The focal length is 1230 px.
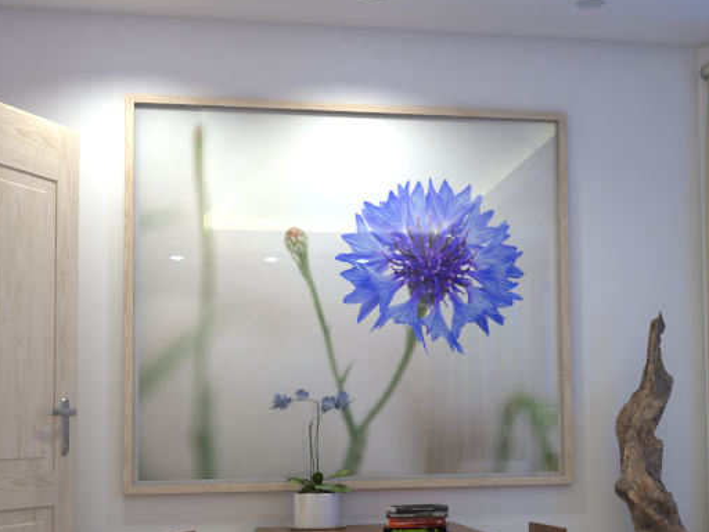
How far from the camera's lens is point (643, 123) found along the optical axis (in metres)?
4.91

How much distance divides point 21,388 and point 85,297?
55cm

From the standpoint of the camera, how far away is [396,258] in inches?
185

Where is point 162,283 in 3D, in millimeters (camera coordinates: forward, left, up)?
(4595, 697, -67)

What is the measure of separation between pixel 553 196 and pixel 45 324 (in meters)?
1.96

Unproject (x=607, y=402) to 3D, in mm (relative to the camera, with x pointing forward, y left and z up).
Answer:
(4738, -993, -535)

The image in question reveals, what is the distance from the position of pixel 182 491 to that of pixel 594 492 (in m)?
1.57

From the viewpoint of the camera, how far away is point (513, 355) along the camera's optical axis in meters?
4.71

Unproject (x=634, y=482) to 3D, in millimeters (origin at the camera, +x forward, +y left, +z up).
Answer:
(4457, -1043, -806)

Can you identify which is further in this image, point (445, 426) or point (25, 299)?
point (445, 426)

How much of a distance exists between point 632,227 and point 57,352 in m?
2.23

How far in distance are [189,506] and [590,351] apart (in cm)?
164

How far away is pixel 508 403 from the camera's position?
4.68 m

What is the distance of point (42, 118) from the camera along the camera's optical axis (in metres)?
4.35

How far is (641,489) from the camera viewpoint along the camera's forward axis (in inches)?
174

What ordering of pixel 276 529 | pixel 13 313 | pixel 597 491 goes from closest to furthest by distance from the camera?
pixel 13 313 < pixel 276 529 < pixel 597 491

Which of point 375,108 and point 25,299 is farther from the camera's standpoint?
point 375,108

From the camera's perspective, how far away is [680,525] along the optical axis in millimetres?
4439

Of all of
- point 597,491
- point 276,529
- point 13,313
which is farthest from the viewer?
point 597,491

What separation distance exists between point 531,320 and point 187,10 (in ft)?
5.67

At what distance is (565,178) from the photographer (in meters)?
4.81

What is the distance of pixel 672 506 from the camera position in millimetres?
4428

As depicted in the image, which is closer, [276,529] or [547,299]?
[276,529]
